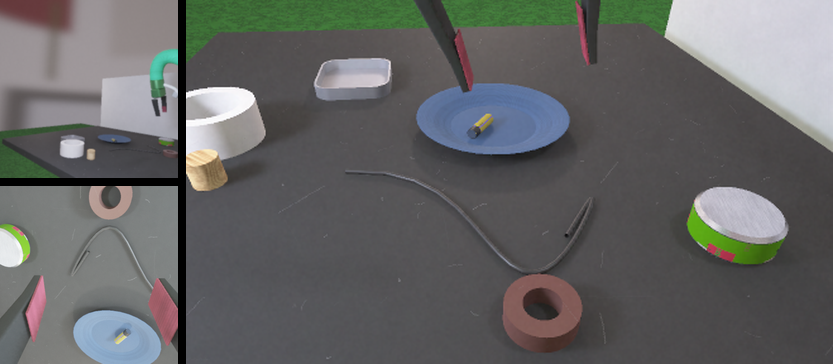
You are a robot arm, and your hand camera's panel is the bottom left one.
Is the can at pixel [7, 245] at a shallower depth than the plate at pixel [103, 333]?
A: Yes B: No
A
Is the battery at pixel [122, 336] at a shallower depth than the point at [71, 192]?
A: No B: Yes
A
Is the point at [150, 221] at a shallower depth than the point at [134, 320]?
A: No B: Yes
B
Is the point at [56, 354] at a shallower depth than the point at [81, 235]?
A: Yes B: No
B
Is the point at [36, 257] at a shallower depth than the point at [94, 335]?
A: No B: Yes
B
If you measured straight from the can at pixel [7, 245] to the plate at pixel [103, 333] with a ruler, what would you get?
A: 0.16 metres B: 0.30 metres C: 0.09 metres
B
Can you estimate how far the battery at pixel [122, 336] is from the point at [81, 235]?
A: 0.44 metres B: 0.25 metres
B
